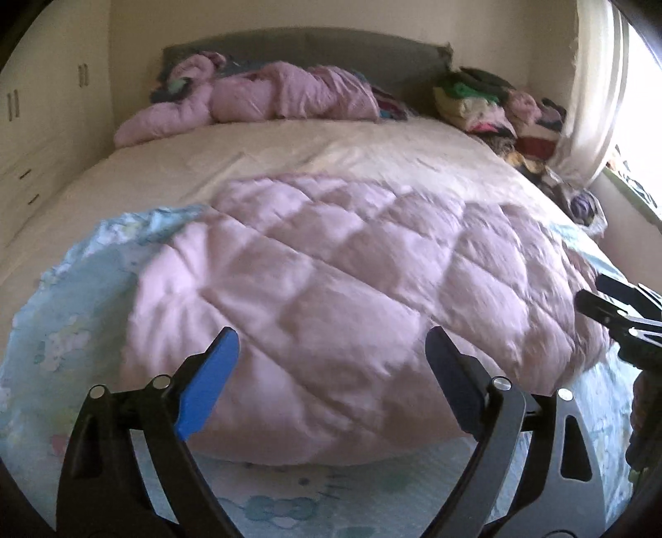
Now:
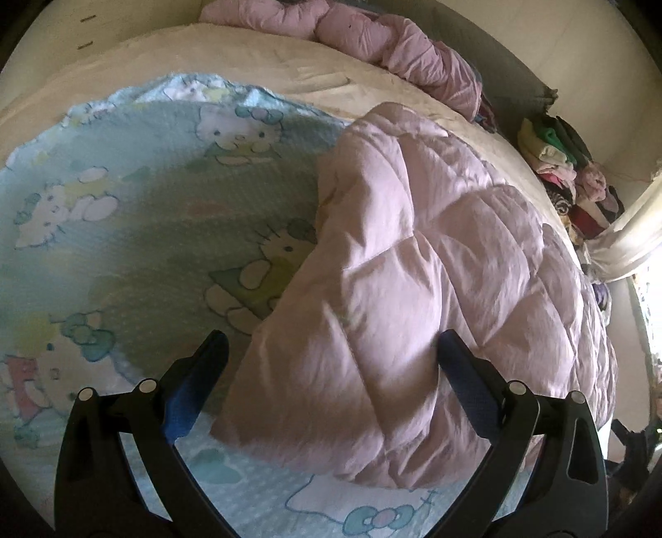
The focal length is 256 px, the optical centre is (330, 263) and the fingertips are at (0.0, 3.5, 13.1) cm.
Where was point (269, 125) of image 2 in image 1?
[161, 243]
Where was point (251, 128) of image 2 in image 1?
[153, 250]
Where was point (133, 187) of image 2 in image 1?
[95, 320]
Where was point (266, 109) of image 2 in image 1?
[165, 226]
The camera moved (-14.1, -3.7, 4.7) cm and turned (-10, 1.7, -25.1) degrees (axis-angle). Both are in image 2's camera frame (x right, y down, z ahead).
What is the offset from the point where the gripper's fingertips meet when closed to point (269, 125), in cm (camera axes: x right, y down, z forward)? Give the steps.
Same point in image 1: (161, 243)
Lens distortion: too large to triangulate
Depth by eye ~ 24.0 cm
Right of the camera ~ -6.6 cm
Down from the camera ~ -14.8 cm
From the fingertips = (right, down, depth) - fingertips = (-6.6, -14.8, 24.0) - (0.0, 3.5, 13.1) = (-6.6, -18.3, 10.9) cm
Between the fingers? no
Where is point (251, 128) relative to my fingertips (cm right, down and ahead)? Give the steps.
Same point in image 1: (153, 250)
Lens distortion: too large to triangulate
Depth by eye ~ 23.6 cm
Right of the camera ~ -8.5 cm
Down from the camera ~ -14.4 cm
From the fingertips = (right, down, depth) - fingertips = (-8.5, -14.4, 23.6) - (0.0, 3.5, 13.1) = (-8.5, -17.9, 10.5) cm
Between the fingers? no
